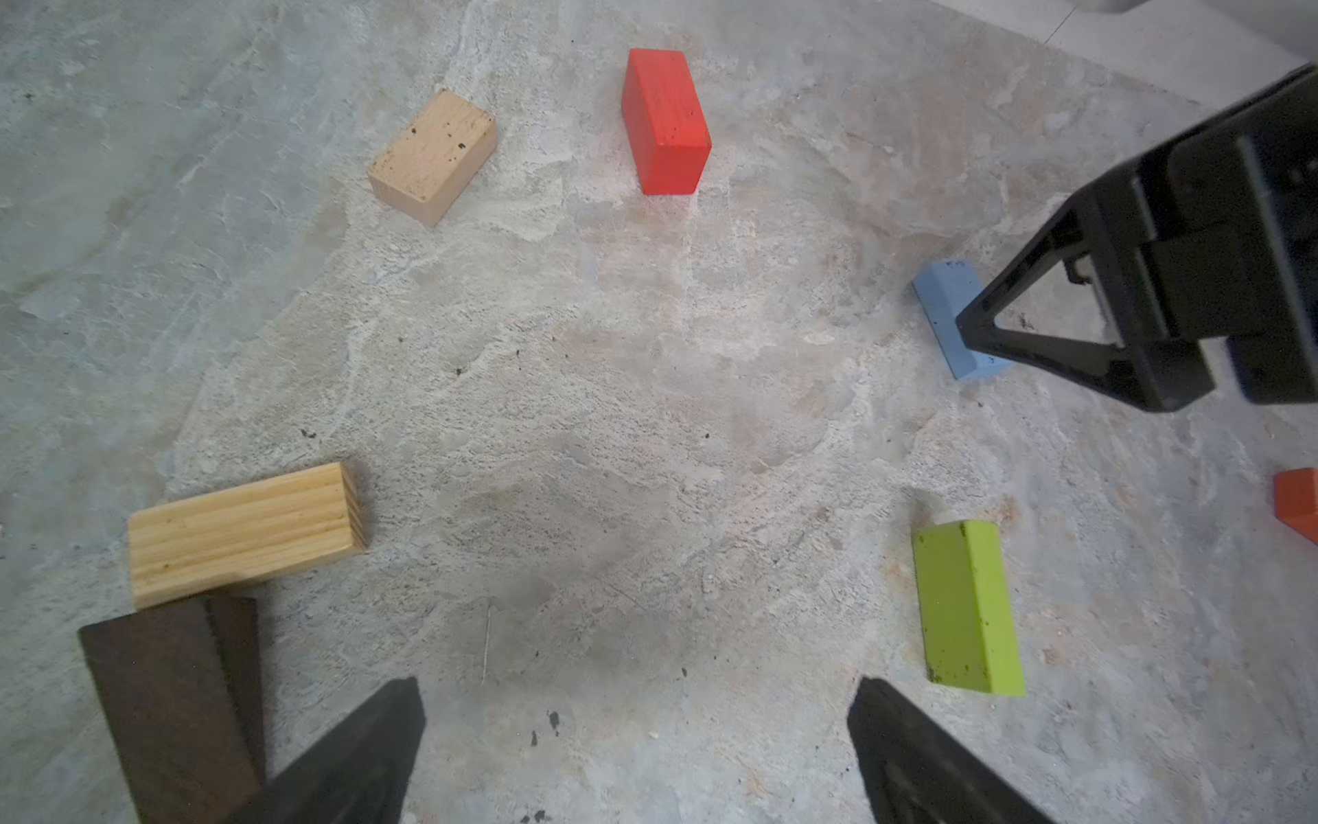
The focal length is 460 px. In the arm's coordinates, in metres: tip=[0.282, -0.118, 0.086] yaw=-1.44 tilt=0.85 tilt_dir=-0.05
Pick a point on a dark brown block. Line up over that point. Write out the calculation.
Dark brown block: at (171, 659)
Where the gripper would land: (586, 672)
Offset right in the picture: about -0.121 m
Offset up in the picture: about 0.008 m
Picture right, in the arm's axes = (cos(yaw), sin(yaw)) = (cos(-1.44), sin(-1.44)) = (0.130, -0.991)
Picture up, in the arm's axes = (-sin(yaw), cos(yaw)) = (0.991, 0.130)
Move = offset right * picture right + offset up * picture up = -0.121 * (0.130, -0.991) + 0.008 * (0.991, 0.130) = (-0.008, 0.121) m
Target = tip + move = (0.282, -0.118) + (-0.008, 0.121) = (0.274, 0.003) m
Distance to move = sqrt((-0.008)^2 + 0.121^2) = 0.121 m
Already lined up (within 0.02 m)? 0.121 >= 0.02, so no
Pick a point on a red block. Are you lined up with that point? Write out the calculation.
Red block: at (661, 104)
Where the gripper would land: (586, 672)
Offset right in the picture: about 0.023 m
Offset up in the picture: about 0.238 m
Picture right, in the arm's axes = (cos(yaw), sin(yaw)) = (cos(-1.44), sin(-1.44)) = (0.130, -0.991)
Picture up, in the arm's axes = (-sin(yaw), cos(yaw)) = (0.991, 0.130)
Move = offset right * picture right + offset up * picture up = 0.023 * (0.130, -0.991) + 0.238 * (0.991, 0.130) = (0.239, 0.008) m
Target = tip + move = (0.282, -0.118) + (0.239, 0.008) = (0.521, -0.110) m
Distance to move = sqrt(0.239^2 + 0.008^2) = 0.239 m
Lined up (within 0.02 m)? 0.239 >= 0.02, so no
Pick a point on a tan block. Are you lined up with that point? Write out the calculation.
Tan block: at (428, 164)
Where the gripper would land: (586, 672)
Offset right in the picture: about -0.080 m
Offset up in the picture: about 0.195 m
Picture right, in the arm's axes = (cos(yaw), sin(yaw)) = (cos(-1.44), sin(-1.44)) = (0.130, -0.991)
Picture up, in the arm's axes = (-sin(yaw), cos(yaw)) = (0.991, 0.130)
Move = offset right * picture right + offset up * picture up = -0.080 * (0.130, -0.991) + 0.195 * (0.991, 0.130) = (0.183, 0.105) m
Target = tip + move = (0.282, -0.118) + (0.183, 0.105) = (0.465, -0.013) m
Distance to move = sqrt(0.183^2 + 0.105^2) = 0.211 m
Lined up (within 0.02 m)? 0.211 >= 0.02, so no
